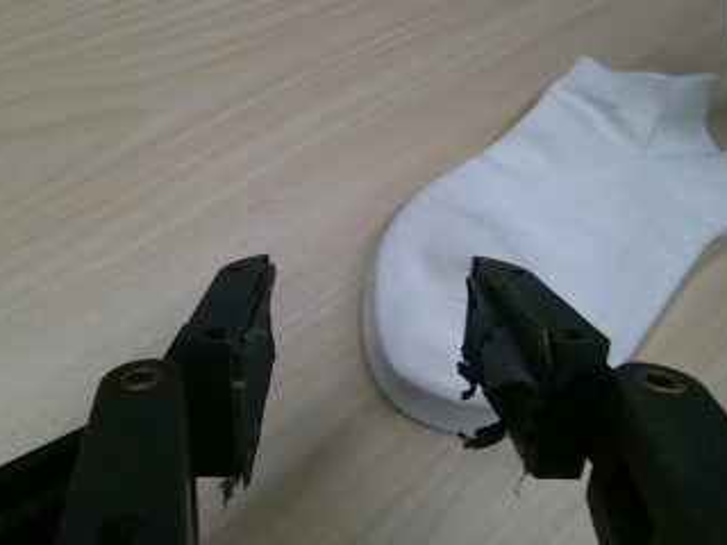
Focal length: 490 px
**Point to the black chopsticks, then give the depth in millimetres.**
The camera can't see the black chopsticks from here.

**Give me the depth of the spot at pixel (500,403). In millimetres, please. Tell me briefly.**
74 mm.

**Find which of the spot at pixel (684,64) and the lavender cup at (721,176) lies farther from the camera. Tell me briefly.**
I don't see the lavender cup anywhere in the frame.

